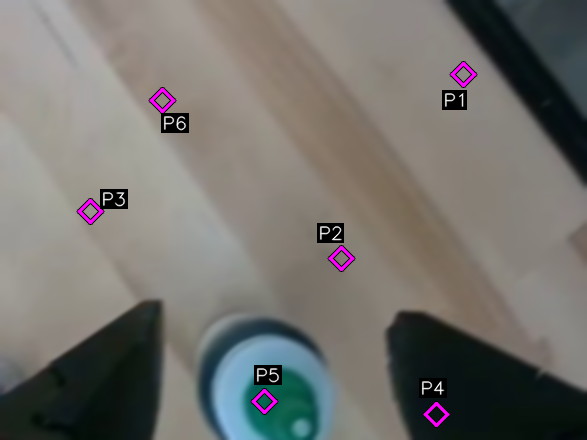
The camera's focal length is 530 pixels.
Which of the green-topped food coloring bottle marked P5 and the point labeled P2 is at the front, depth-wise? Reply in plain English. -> Of the green-topped food coloring bottle marked P5 and the point labeled P2, the lower depth value goes to the green-topped food coloring bottle marked P5.
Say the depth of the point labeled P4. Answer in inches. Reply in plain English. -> From the viewpoint of this photo, the point labeled P4 is 3.5 inches away.
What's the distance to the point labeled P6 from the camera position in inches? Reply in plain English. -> The z-distance from the camera to the point labeled P6 is 8.5 inches.
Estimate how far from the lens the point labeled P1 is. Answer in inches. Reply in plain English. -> The point labeled P1 is at a depth of 9.6 inches.
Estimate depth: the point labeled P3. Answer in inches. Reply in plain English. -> The distance between the lens and the point labeled P3 is 8.0 inches.
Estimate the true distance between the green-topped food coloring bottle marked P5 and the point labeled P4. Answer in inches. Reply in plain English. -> Straight-line distance, the green-topped food coloring bottle marked P5 to the point labeled P4: 1.5 inches.
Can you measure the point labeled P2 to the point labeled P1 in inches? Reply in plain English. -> distance from the point labeled P2 to the point labeled P1 is roughly 3.9 inches
